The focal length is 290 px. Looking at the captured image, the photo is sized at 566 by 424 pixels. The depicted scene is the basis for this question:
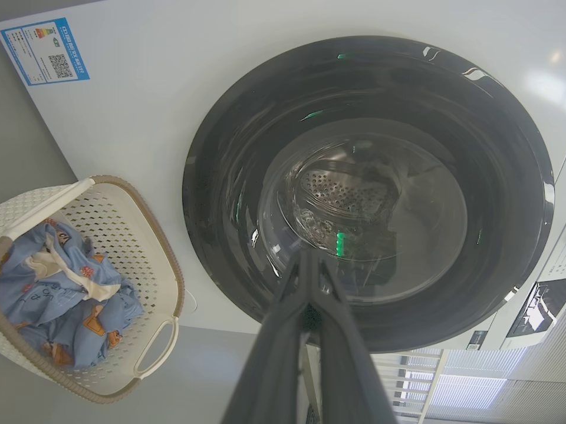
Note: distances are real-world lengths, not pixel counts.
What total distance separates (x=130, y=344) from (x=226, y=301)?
0.17 metres

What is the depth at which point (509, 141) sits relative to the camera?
26.4cm

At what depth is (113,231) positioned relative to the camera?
0.50 meters

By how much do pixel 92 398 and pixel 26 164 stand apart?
32.4cm

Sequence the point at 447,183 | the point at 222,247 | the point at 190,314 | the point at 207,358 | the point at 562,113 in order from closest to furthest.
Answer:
the point at 562,113 → the point at 447,183 → the point at 222,247 → the point at 190,314 → the point at 207,358

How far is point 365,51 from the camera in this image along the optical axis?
25.1cm

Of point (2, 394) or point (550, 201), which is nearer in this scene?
point (550, 201)

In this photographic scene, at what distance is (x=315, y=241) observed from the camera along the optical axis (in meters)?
0.48

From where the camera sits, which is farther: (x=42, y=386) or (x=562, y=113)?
(x=42, y=386)

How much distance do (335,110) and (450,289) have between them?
0.30 metres

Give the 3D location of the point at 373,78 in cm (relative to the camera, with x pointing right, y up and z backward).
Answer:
(8.6, 12.8, -26.6)

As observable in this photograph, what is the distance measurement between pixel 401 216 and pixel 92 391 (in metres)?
0.47

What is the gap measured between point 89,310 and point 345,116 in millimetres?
441

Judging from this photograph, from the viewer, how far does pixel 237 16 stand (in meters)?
0.29

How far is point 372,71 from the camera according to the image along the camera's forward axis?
261 mm

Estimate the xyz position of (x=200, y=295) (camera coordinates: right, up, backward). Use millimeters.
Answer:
(-159, -164, -595)

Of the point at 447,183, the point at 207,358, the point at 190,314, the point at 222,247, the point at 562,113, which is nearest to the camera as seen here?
the point at 562,113

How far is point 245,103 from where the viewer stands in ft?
1.00

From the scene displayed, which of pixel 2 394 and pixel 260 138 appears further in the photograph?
pixel 2 394

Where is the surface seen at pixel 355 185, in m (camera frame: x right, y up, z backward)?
(0.105, 0.037, -0.412)

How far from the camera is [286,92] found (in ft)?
0.95

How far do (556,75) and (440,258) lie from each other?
0.850ft

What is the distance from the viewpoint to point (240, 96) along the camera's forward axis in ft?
0.99
